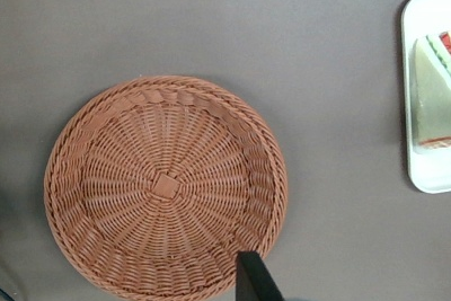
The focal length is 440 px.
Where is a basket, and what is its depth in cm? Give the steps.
Location: (166, 178)
Endpoints: (81, 273), (249, 105)
Size in pixels = sqrt((249 - 81)**2 + (273 - 105)**2) = 238 px
Real size ~ 29.0 cm
Depth = focal length * real size / size in pixels = 440 * 29.0 / 238 = 53.6 cm
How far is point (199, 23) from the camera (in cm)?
54.4
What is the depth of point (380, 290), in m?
0.616
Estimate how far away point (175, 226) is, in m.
0.576
